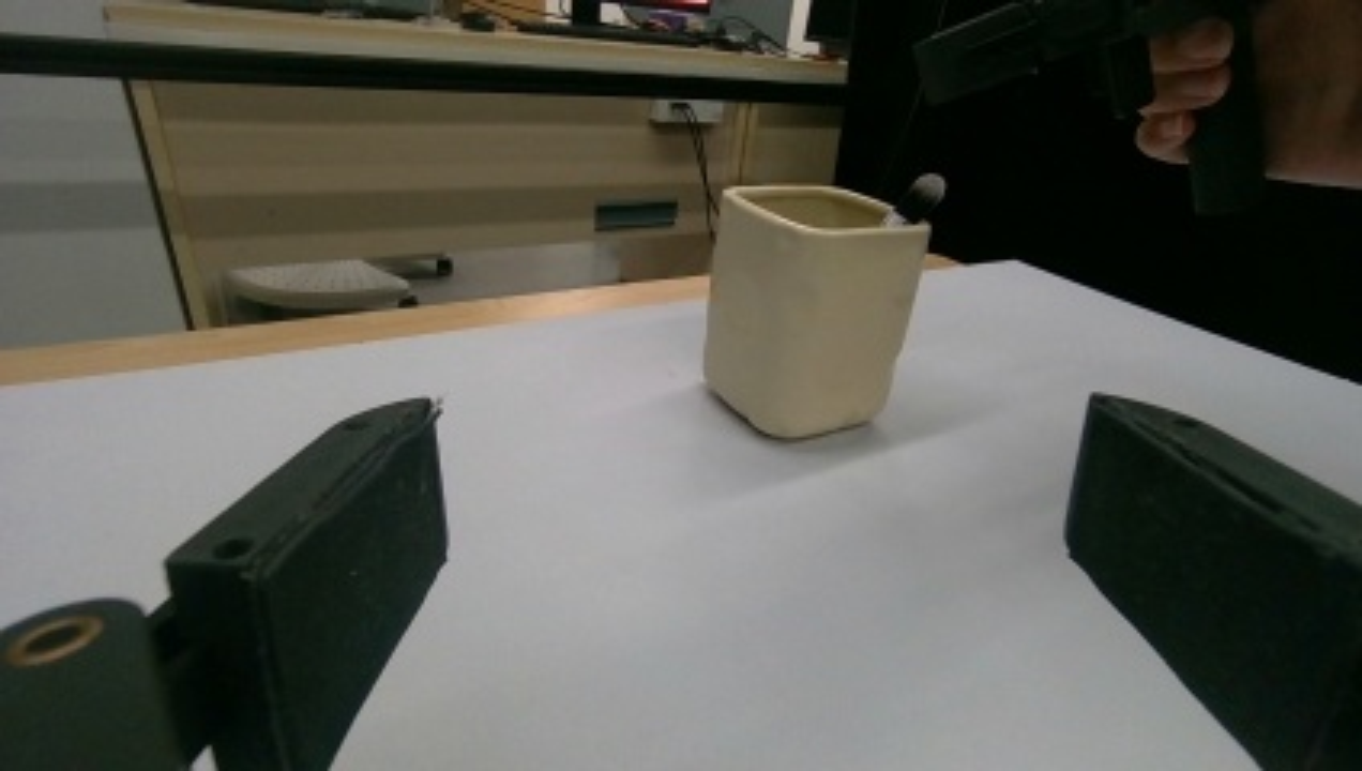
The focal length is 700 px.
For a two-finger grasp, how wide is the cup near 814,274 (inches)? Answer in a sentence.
The cup near 814,274 has a width of 3.7 inches.
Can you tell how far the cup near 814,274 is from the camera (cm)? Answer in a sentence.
The cup near 814,274 sits 29.8 centimetres from the camera.
